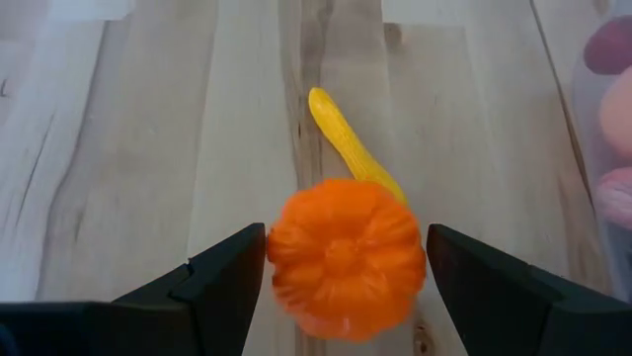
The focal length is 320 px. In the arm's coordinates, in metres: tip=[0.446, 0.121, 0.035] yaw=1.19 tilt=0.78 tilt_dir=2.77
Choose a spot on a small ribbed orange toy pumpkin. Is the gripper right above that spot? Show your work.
Small ribbed orange toy pumpkin: at (345, 259)
Where the gripper would land: (348, 237)
Offset right in the picture ≈ -0.002 m
Offset up in the picture ≈ -0.011 m
Picture right, in the arm's axes = (cos(yaw), sin(yaw)) = (cos(1.19), sin(1.19)) = (0.372, 0.928)
Picture up, in the arm's axes = (-sin(yaw), cos(yaw)) = (-0.928, 0.372)
Move = offset right · picture right + offset up · picture up = -0.002 · (0.372, 0.928) + (-0.011) · (-0.928, 0.372) = (0.009, -0.006) m
Goal = tip + move = (0.446, 0.121) + (0.009, -0.006) = (0.455, 0.115) m
Distance to move = √(0.009² + (-0.006)²) = 0.011 m
Lined up (within 0.02 m)? 0.011 < 0.02, so yes
